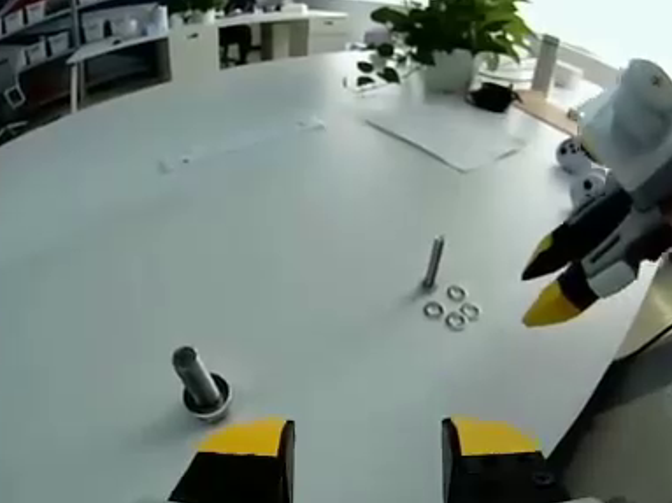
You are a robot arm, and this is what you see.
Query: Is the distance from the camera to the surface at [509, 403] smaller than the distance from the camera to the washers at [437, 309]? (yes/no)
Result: yes
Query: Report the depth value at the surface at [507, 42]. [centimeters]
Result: approximately 78.0 centimeters
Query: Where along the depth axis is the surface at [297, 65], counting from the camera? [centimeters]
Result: approximately 104.9 centimeters
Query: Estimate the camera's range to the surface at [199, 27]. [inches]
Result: approximately 94.5 inches
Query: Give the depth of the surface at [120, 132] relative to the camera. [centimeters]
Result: approximately 66.3 centimeters
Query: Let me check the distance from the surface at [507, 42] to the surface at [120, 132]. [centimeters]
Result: approximately 95.2 centimeters
